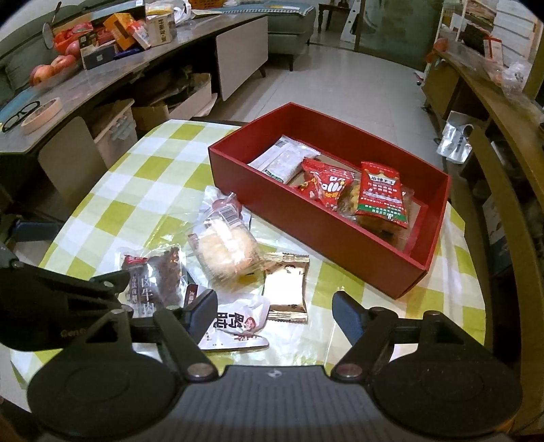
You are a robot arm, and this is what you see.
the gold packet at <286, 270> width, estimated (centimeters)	4.3
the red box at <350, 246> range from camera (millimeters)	249
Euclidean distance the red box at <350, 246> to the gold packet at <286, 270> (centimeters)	7.4
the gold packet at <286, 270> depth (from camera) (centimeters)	27.4
